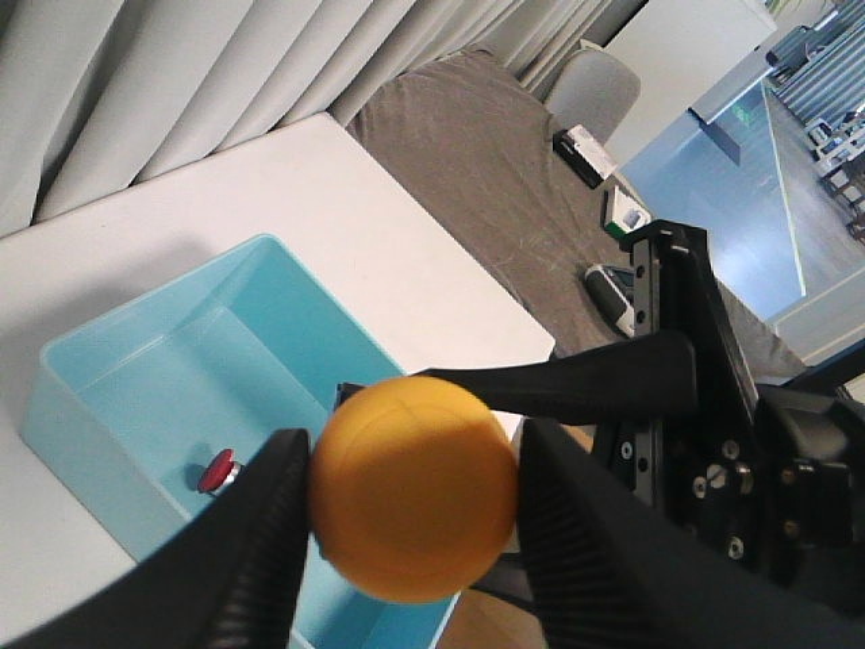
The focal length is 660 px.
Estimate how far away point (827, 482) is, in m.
0.17
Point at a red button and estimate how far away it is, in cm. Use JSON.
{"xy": [218, 471], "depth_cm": 50.8}
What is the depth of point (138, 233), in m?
0.64
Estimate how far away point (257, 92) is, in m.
0.69
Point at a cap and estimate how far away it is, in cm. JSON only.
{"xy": [412, 484], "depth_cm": 10.6}
